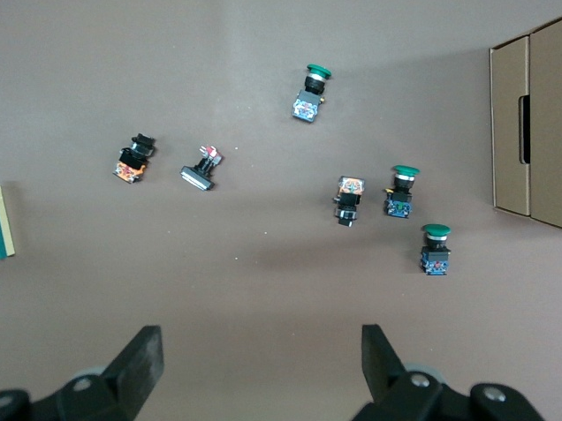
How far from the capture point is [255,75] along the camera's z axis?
52.4cm

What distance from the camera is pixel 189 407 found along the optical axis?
0.639 meters

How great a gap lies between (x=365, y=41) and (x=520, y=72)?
212 mm

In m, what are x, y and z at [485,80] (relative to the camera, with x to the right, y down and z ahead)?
(0.309, -0.197, 0.511)

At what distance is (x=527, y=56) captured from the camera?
42.8 centimetres

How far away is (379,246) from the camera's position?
565mm

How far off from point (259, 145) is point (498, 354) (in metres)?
0.550

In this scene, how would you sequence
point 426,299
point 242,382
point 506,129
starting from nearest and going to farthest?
point 506,129 → point 426,299 → point 242,382

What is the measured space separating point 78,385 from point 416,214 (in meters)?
0.533

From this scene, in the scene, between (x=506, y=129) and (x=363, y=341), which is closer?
(x=363, y=341)

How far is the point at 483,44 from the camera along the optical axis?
1.644 ft

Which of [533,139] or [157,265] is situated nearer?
[533,139]

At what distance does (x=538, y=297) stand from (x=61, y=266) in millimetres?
824

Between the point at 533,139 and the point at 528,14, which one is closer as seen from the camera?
the point at 533,139

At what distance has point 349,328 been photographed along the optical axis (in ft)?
1.950

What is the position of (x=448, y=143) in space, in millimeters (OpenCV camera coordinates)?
(262, -105, 530)

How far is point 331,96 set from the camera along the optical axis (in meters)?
0.525

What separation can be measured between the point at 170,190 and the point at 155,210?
0.045m

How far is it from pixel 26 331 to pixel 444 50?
859 millimetres

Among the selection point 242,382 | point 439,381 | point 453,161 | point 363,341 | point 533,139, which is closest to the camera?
point 439,381

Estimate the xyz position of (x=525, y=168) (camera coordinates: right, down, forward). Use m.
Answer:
(0.330, -0.057, 0.455)

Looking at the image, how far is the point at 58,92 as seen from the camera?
0.543 meters

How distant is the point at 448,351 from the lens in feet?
1.949
